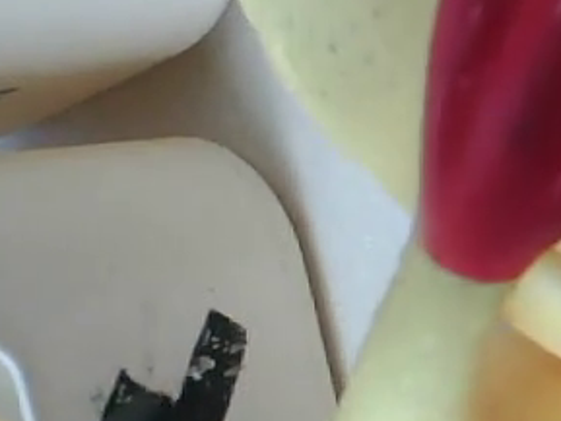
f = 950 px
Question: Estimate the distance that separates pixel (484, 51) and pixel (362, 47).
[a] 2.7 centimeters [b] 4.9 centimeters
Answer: b

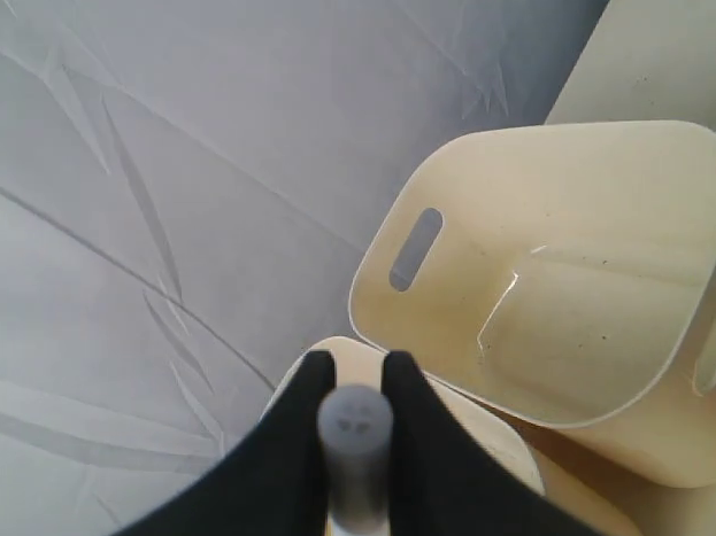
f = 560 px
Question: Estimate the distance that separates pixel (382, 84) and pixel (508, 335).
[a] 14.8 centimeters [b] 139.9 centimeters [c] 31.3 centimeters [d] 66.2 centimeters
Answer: c

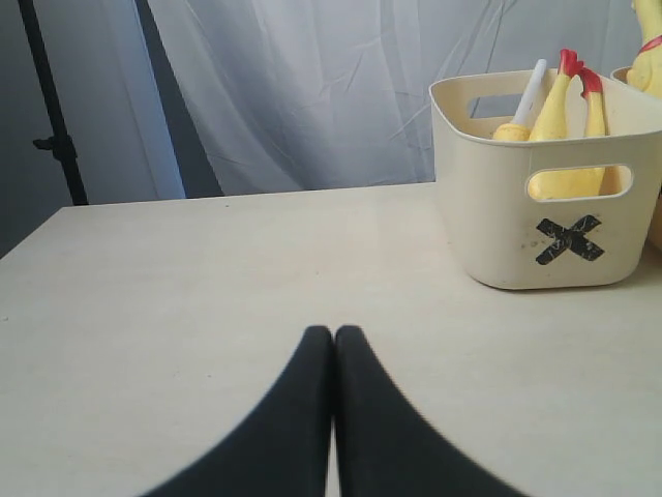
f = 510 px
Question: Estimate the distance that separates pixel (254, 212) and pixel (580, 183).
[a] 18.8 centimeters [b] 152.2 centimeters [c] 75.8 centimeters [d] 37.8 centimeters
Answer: d

